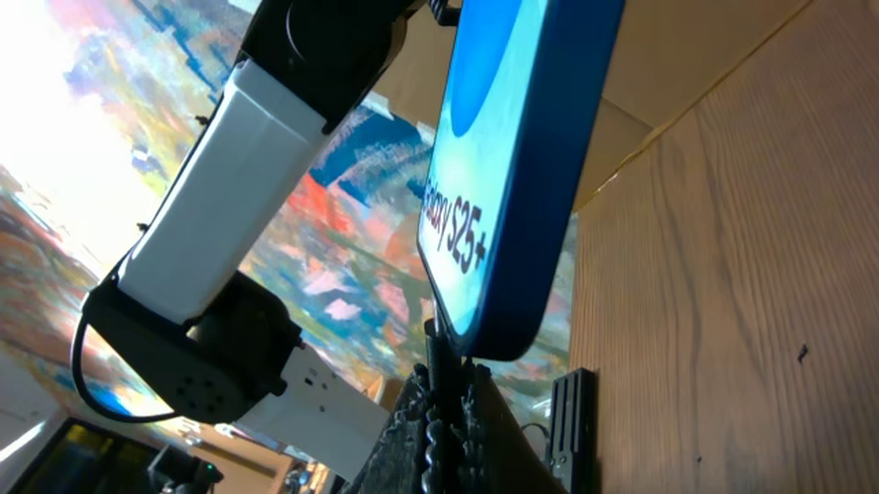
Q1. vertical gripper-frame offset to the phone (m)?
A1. Up 0.071 m.

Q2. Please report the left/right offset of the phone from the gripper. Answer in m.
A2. Right 0.011 m.

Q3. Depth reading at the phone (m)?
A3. ~0.050 m.

